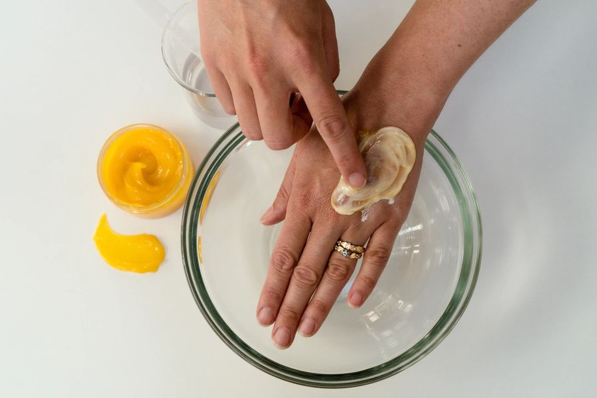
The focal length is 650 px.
The glass bowl is approximately 21.4 centimetres in width.
Measured in 3D, the distance from the clear glass bowl rim at <361, 375> to the glass bowl at <346, 331> is 3.8 centimetres.
Edge to edge, the clear glass bowl rim spans 20.6 centimetres.
